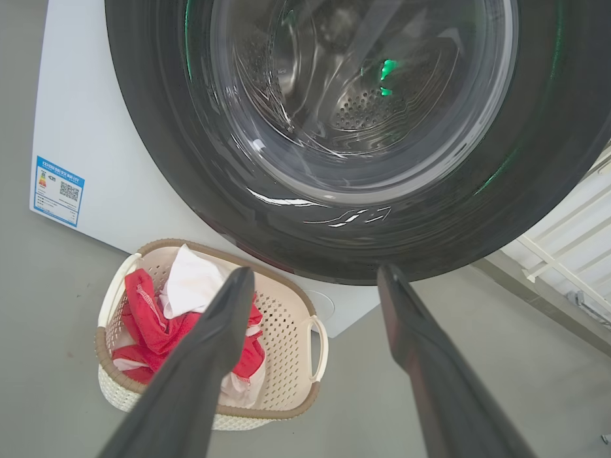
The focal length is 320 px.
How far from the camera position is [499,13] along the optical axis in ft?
1.085

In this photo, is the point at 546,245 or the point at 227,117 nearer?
the point at 227,117

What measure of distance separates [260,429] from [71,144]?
1.709 ft

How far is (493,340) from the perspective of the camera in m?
1.293

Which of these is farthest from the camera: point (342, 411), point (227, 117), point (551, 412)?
point (551, 412)

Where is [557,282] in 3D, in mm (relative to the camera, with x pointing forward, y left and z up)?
(1829, -1544, -327)

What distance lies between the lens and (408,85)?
1.343 ft

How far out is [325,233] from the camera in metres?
0.467

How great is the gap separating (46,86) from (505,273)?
1.954 meters

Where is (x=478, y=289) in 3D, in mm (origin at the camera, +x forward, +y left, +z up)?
(1517, -863, -300)

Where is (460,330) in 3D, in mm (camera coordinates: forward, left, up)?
(1190, -608, -398)

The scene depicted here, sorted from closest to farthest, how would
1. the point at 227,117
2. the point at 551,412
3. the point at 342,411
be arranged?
the point at 227,117 < the point at 342,411 < the point at 551,412

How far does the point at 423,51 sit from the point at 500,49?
0.275 feet

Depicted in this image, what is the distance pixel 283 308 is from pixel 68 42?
1.584 feet

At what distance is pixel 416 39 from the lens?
379 mm

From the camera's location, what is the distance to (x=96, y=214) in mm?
511

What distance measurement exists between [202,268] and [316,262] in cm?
17.3

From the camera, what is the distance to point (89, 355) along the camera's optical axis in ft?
1.430

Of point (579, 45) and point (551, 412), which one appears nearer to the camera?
point (579, 45)

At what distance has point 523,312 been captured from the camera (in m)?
1.642

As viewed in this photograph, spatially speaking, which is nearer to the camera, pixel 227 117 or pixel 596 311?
pixel 227 117

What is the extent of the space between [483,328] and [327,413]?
3.291 feet

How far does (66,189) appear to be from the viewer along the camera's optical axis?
0.486 m
